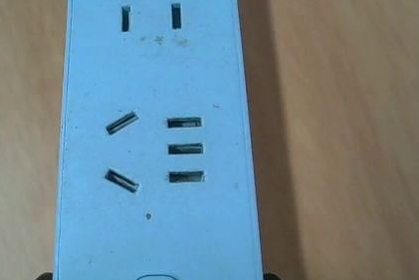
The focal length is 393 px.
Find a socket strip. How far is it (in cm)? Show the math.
Location: (158, 119)
Edge pixels: (60, 158), (252, 158)
Size in the image = 252 − 60 = 192 px
Real size ≈ 4.4 cm
Depth = focal length × real size ÷ size in the image = 393 × 4.4 ÷ 192 = 9.0 cm
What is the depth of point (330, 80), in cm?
11.9
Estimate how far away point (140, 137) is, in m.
0.090
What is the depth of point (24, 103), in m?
0.124
